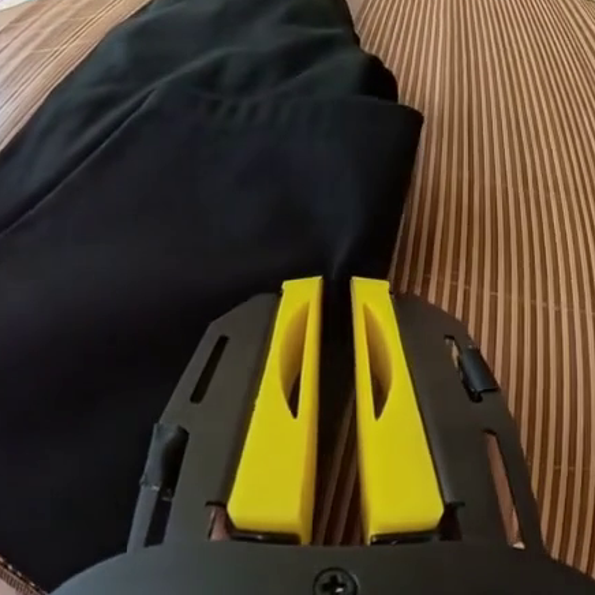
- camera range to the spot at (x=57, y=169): 0.311 meters
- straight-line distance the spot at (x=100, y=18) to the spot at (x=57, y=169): 0.465 meters
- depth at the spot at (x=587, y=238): 0.246 meters
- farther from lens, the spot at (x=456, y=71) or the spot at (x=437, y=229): The spot at (x=456, y=71)
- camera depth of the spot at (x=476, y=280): 0.242 meters
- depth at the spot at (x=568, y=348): 0.214 meters
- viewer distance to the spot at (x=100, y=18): 0.538 meters
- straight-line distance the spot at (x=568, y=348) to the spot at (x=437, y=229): 0.126 meters
